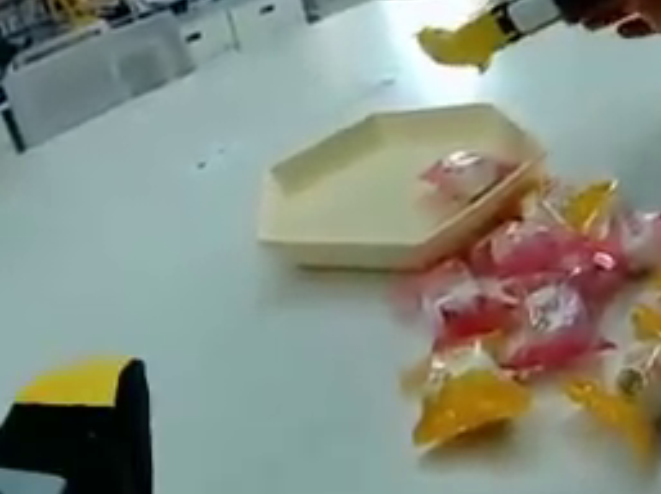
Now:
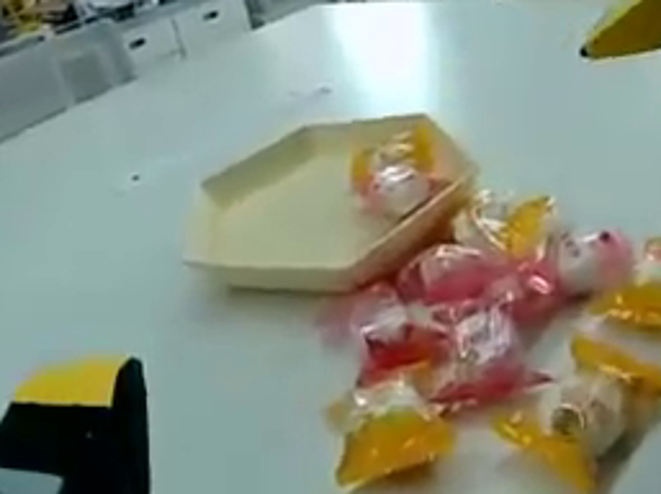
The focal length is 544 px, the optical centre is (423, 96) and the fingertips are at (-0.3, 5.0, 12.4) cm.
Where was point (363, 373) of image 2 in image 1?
[438, 341]
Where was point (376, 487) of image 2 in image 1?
[451, 446]
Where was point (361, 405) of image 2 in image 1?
[439, 368]
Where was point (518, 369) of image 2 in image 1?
[586, 335]
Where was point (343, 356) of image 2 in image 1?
[416, 327]
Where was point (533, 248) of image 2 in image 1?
[598, 227]
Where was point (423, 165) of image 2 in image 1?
[490, 151]
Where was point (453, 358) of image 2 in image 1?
[525, 326]
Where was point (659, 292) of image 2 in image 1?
out of view
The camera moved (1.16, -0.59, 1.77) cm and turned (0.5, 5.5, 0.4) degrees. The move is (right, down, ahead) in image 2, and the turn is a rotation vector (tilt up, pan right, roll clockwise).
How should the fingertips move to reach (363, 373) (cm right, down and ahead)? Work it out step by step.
Match in image 1: (438, 341)
Lens distortion: too large to triangulate
Depth by eye ≈ 21.7 cm
Right of the camera ≈ -2.7 cm
Down from the camera ≈ 12.2 cm
Offset = (right, down, depth) - fingertips = (-2.7, 12.2, 21.7) - (-0.3, 5.0, 12.4) = (-2.4, 7.2, 9.3) cm
Is that point where the fingertips would close? no
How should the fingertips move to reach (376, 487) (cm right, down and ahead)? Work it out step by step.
Match in image 1: (451, 446)
Lens distortion: too large to triangulate
Depth by eye ≈ 17.0 cm
Right of the camera ≈ -1.8 cm
Down from the camera ≈ 15.1 cm
Offset = (right, down, depth) - fingertips = (-1.8, 15.1, 17.0) - (-0.3, 5.0, 12.4) = (-1.5, 10.1, 4.6) cm
Is that point where the fingertips would close? no
